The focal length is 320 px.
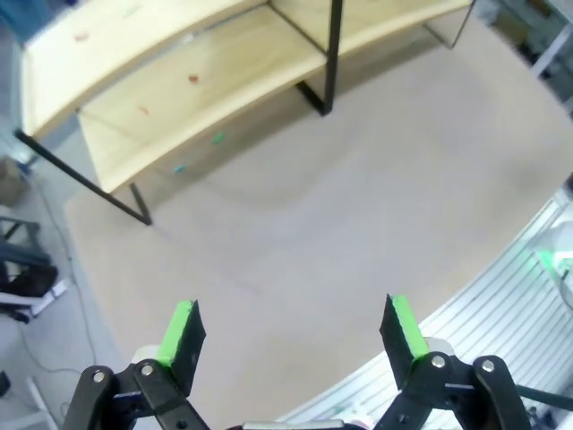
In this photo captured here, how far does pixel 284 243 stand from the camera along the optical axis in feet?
1.861

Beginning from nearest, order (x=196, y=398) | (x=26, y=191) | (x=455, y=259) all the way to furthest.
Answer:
(x=196, y=398) → (x=455, y=259) → (x=26, y=191)

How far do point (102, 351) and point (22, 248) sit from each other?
66.0 cm

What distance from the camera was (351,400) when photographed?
24.42 inches

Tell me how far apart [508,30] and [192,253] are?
2.525 m

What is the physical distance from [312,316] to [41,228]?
171.9cm

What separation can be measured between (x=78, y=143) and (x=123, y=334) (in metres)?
1.447

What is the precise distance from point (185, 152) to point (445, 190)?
20.35 inches

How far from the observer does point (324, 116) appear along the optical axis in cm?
62.5

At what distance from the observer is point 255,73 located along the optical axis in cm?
47.2

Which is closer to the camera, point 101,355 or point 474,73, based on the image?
point 474,73

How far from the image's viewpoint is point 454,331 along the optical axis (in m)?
0.644

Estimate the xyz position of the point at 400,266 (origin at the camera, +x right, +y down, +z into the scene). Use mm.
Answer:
(198, 82, 547)

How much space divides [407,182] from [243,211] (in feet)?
1.027

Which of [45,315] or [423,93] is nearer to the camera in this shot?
[423,93]

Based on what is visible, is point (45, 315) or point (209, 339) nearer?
point (209, 339)

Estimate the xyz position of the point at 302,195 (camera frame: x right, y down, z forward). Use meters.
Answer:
(0.025, -0.044, 0.587)

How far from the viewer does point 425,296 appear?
1.743 feet

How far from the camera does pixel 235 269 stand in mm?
560

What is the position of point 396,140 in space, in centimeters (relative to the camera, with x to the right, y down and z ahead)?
(21.3, -15.8, 60.7)

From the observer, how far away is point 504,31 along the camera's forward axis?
166.8 cm

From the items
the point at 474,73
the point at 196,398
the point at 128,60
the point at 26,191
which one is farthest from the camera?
the point at 26,191

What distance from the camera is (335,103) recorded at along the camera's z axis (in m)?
0.632
